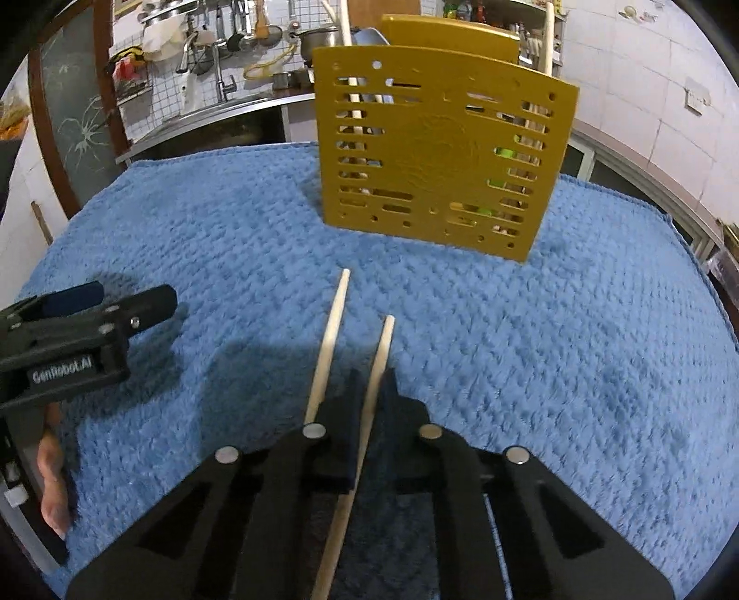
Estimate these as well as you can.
| pixel column 402, row 195/pixel column 412, row 428 farther from lens | pixel column 402, row 195 |
| est. distance pixel column 301, row 78 to pixel column 402, row 195 | 1.115m |
| pixel column 355, row 512 observed depth | 0.089m |
| pixel column 301, row 78 depth estimate | 0.854m |
| pixel column 570, row 432 observed depth | 0.104m |
